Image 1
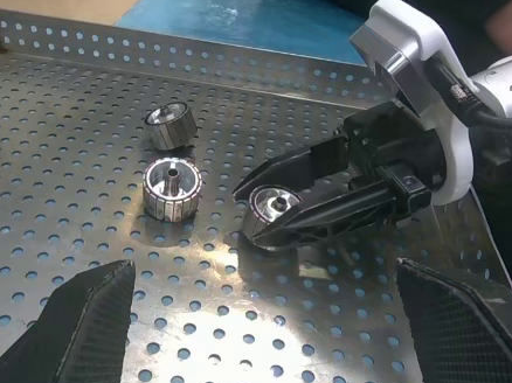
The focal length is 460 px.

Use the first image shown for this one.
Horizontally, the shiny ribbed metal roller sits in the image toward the left.
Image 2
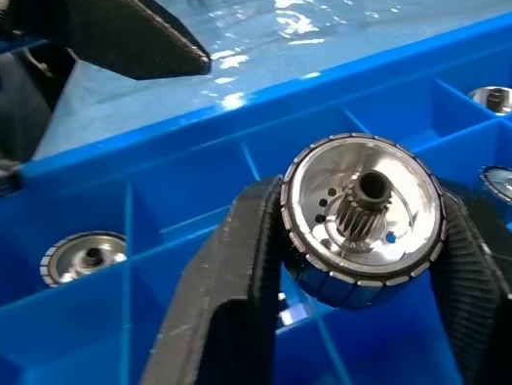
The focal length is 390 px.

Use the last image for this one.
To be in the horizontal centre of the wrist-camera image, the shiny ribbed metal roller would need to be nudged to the left.
